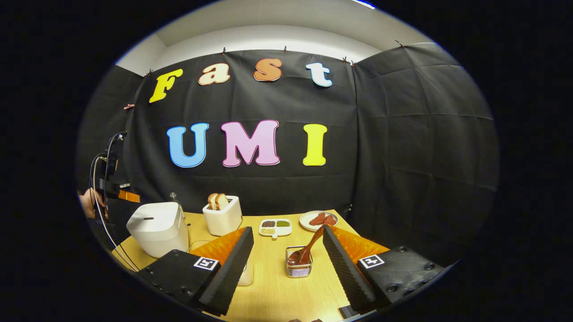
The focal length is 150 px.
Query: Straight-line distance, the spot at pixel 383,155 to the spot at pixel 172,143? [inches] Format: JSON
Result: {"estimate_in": 56.5}
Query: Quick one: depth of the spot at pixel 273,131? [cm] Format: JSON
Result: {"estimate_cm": 89.4}
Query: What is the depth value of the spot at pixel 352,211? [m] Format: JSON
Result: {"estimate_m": 1.048}
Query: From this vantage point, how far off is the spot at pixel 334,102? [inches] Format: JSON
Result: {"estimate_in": 38.9}
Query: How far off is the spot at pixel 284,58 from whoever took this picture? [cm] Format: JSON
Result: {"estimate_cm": 86.5}
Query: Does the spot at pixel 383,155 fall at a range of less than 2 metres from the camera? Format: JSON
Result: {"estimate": true}
